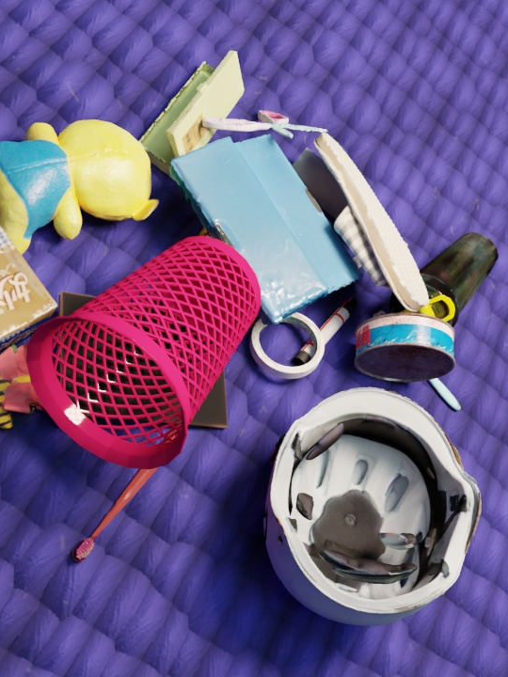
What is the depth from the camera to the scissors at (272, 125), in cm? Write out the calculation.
Edge pixels: (202, 118), (327, 130)
Actual span across the line of sight: about 16.6 cm
Span in pixels = sqrt((327 - 202)^2 + (130 - 118)^2) = 126 px
Focal length: about 860 px
Distance from the camera = focal length * actual span / span in pixels = 860 * 16.6 / 126 = 113.3 cm
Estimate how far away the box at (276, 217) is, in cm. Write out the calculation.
Edge pixels: (212, 141), (317, 300)
Actual span across the line of sight: about 23.2 cm
Span in pixels = sqrt((317 - 212)^2 + (300 - 141)^2) = 191 px
Distance from the camera = focal length * actual span / span in pixels = 860 * 23.2 / 191 = 104.5 cm
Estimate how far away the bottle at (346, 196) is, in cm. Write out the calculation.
Edge pixels: (319, 134), (408, 259)
Actual span across the line of sight: about 21.5 cm
Span in pixels = sqrt((408 - 319)^2 + (259 - 134)^2) = 153 px
Distance from the camera = focal length * actual span / span in pixels = 860 * 21.5 / 153 = 120.8 cm
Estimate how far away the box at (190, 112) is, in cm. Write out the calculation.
Edge pixels: (238, 53), (151, 163)
Actual span across the line of sight: about 18.5 cm
Span in pixels = sqrt((238 - 151)^2 + (163 - 53)^2) = 140 px
Distance from the camera = focal length * actual span / span in pixels = 860 * 18.5 / 140 = 113.6 cm
